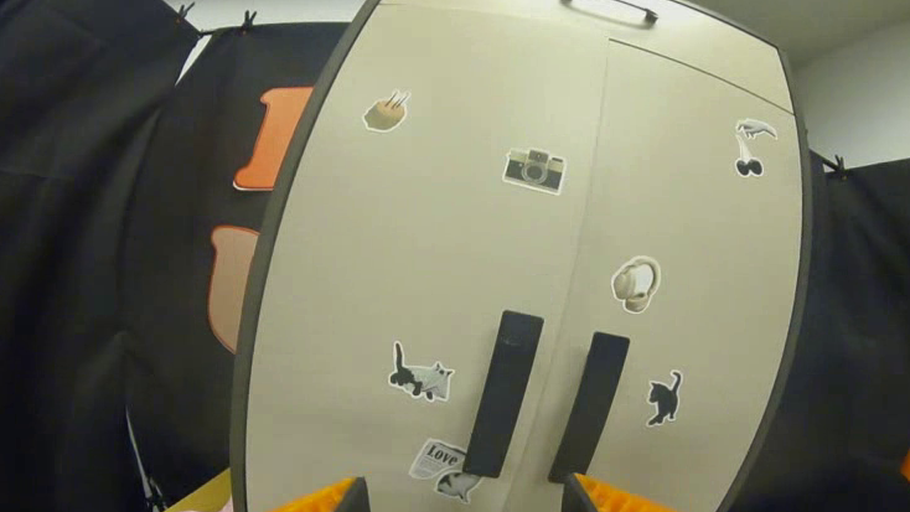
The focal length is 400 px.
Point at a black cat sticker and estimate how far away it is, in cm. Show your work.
Position in the image: (418, 379)
Opposite edges: (393, 363), (449, 391)
Apparent span = sqrt((449 - 393)**2 + (391 - 363)**2) = 63 px
Real span ~ 5.7 cm
Depth = focal length * real span / apparent span = 400 * 5.7 / 63 = 36.2 cm
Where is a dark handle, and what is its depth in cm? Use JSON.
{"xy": [517, 326], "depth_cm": 33.2}
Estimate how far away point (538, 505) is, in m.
0.350
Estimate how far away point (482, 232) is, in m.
0.347
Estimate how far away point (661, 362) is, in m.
0.349
